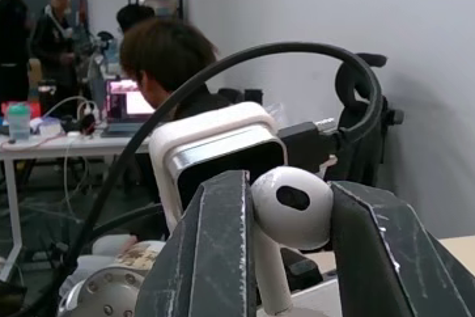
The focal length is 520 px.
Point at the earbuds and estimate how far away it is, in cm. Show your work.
Pixel: (287, 218)
Opposite edges: (292, 167), (292, 248)
Span in pixels = 248 − 167 = 81 px
Actual span ≈ 1.6 cm
Depth = focal length × actual span / span in pixels = 520 × 1.6 / 81 = 10.3 cm
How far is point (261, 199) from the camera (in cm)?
9.9
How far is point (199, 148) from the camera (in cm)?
17.5
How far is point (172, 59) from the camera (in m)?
1.163
